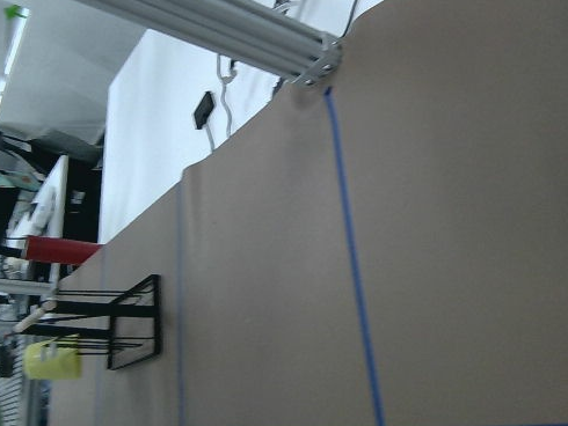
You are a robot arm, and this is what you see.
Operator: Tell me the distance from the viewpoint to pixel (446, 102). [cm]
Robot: Somewhere near 46.2 cm.
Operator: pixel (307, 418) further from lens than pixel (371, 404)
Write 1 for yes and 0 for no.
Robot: 1
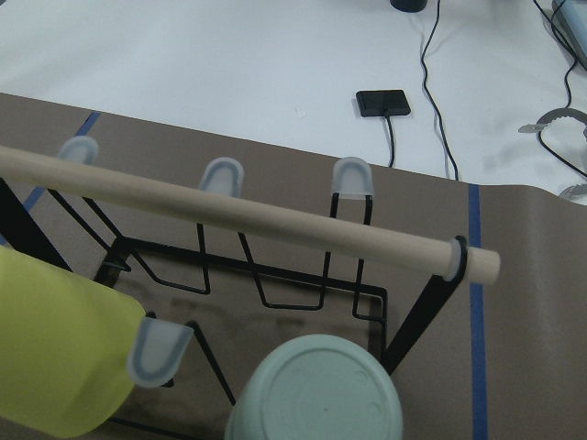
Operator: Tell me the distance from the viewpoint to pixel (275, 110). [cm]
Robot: Somewhere near 62.8 cm.
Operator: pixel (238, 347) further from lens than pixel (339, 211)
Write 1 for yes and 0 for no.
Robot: 0
